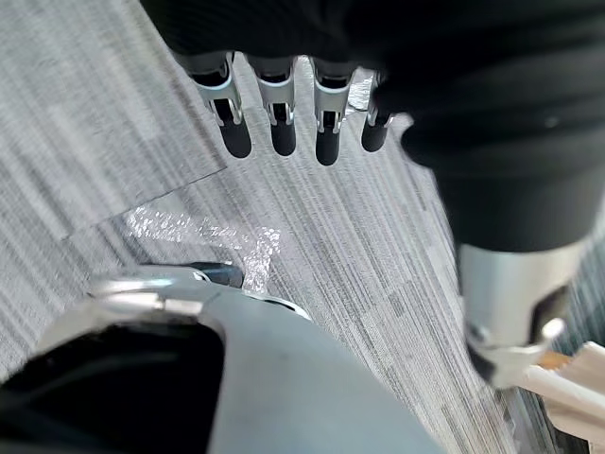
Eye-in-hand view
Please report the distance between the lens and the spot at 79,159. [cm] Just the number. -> 49.7
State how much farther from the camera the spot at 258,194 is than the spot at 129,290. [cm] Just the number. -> 44.7
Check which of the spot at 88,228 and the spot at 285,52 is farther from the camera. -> spot at 88,228
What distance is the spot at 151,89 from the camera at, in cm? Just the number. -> 53.1
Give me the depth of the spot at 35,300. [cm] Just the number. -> 48.3
